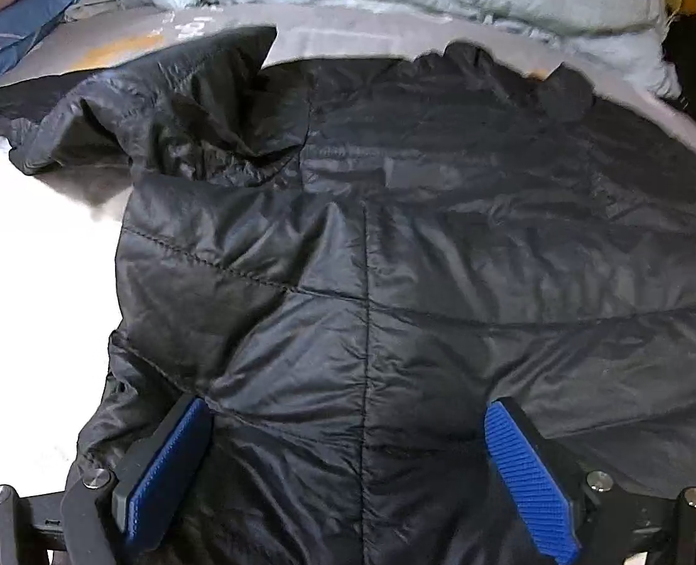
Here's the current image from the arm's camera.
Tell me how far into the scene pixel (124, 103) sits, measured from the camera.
14.6 centimetres.

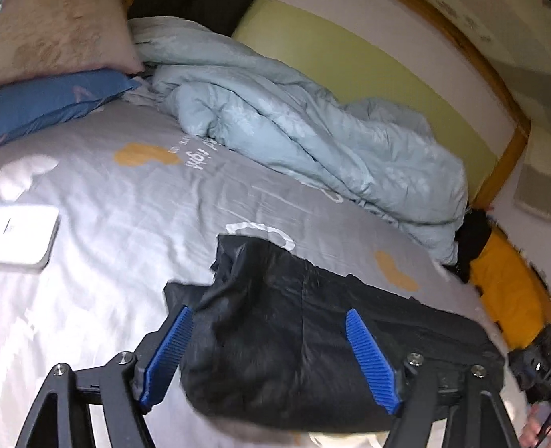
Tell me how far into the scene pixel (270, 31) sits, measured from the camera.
74.8 centimetres.

